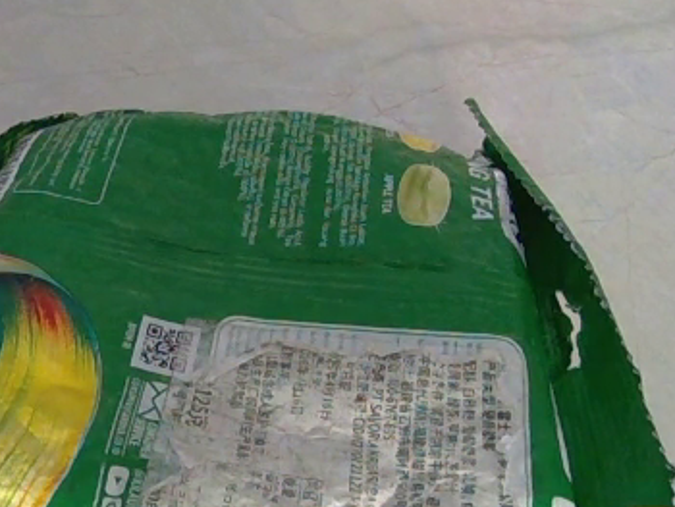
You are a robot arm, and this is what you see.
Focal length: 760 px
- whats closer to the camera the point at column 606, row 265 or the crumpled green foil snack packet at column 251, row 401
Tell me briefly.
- The crumpled green foil snack packet at column 251, row 401, by the look of it.
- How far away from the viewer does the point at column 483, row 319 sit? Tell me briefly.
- Its depth is about 0.150 metres.
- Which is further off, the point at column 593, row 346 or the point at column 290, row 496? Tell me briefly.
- It's the point at column 593, row 346.
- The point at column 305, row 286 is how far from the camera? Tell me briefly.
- 0.152 metres or so.
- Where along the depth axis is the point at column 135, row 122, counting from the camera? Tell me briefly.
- Somewhere near 0.175 metres.
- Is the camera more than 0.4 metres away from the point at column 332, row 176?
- no
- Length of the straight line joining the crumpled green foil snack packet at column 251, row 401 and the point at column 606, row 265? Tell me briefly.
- It's about 0.107 metres.
